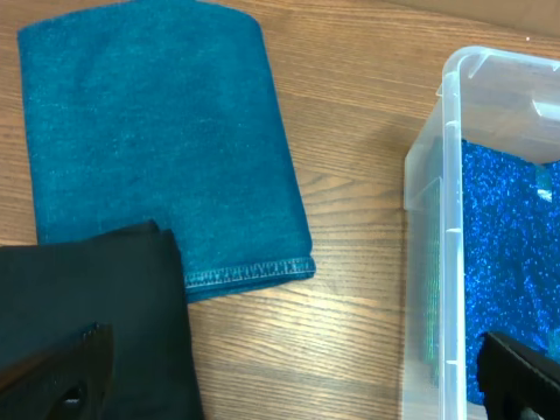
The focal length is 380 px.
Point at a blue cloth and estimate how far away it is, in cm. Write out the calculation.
Location: (156, 133)
Edge pixels: (32, 176), (283, 127)
Span in the image = sqrt((283 - 32)^2 + (176 - 127)^2) = 256 px
Real span ≈ 22.3 cm
Distance = focal length * real span / span in the image = 380 * 22.3 / 256 = 33.1 cm
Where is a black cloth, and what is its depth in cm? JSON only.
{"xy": [57, 287], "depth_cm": 26.1}
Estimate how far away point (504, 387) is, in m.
0.08
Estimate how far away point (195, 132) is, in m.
0.34
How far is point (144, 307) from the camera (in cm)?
26.8
